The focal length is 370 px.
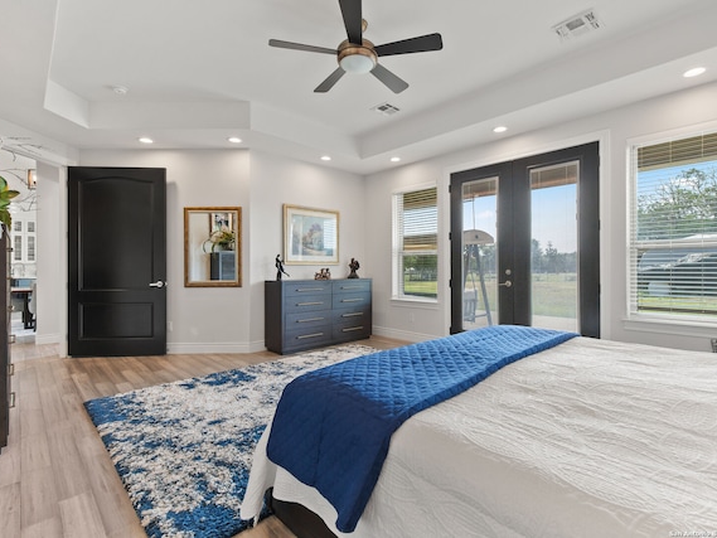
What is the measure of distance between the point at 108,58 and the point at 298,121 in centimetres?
190

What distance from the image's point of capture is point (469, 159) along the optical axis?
15.5 feet

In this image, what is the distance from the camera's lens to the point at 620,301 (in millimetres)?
3469

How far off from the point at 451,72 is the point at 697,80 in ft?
6.62

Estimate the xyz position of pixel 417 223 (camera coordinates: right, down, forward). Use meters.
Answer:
(0.89, -0.68, 5.44)

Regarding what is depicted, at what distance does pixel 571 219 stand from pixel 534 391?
312cm

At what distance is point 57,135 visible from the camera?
435cm

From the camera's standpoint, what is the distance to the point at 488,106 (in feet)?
12.3

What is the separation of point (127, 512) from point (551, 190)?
14.5 feet

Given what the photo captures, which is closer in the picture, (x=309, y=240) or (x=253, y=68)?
(x=253, y=68)

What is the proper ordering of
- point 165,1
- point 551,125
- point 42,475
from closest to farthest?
point 42,475, point 165,1, point 551,125

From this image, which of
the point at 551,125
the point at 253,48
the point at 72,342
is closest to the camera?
the point at 253,48

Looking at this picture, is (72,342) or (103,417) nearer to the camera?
(103,417)

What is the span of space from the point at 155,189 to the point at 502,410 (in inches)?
191

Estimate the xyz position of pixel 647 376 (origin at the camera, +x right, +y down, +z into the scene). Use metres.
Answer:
(1.23, 0.46, 1.51)

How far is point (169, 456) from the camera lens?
217 centimetres

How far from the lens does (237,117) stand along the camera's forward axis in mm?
4106

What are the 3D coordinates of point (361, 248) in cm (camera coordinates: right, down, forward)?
(5, -33, 609)

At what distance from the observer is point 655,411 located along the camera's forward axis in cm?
115

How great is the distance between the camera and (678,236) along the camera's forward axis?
3.16 meters

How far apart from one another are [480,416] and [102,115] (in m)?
4.86

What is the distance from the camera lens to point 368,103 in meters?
4.13

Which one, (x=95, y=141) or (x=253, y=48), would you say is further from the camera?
(x=95, y=141)
